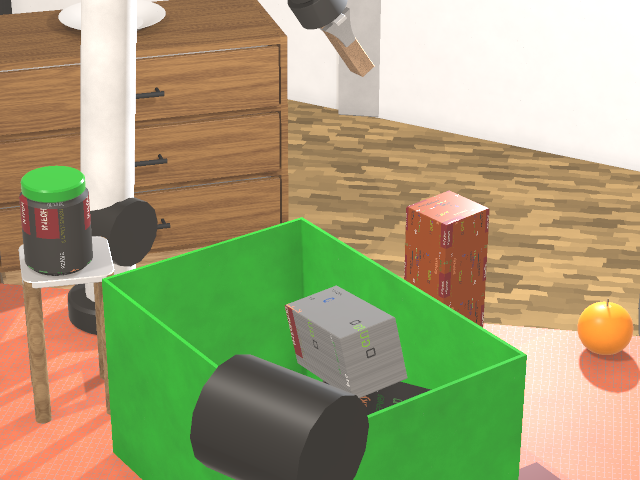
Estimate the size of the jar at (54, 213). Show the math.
Actual size ~ 12.2 cm
Edges: (51, 166), (60, 275)
Apparent size = sqrt((60 - 51)**2 + (275 - 166)**2) = 109 px
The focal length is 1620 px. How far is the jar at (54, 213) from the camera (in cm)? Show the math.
Depth = focal length * actual size / apparent size = 1620 * 12.2 / 109 = 181.3 cm
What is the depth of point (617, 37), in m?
4.571
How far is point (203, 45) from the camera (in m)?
3.381
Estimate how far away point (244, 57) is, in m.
3.406
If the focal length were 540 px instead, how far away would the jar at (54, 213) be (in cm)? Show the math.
Depth = focal length * actual size / apparent size = 540 * 12.2 / 109 = 60.4 cm
